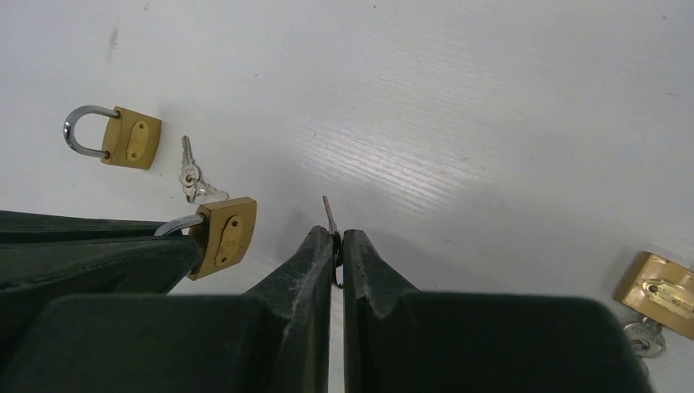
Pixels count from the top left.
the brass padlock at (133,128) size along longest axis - 2 inches.
